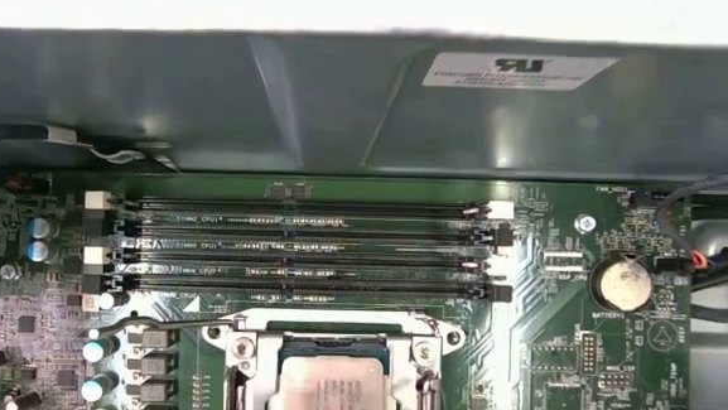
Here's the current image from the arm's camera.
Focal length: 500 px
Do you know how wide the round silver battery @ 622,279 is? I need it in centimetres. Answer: Roughly 2.4 cm.
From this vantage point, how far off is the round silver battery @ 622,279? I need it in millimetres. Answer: Around 193 mm.
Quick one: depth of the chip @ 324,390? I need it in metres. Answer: Around 0.189 m.
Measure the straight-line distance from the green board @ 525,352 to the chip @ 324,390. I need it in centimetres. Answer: About 8.1 cm apart.
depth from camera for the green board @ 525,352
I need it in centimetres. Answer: Roughly 19.8 cm.
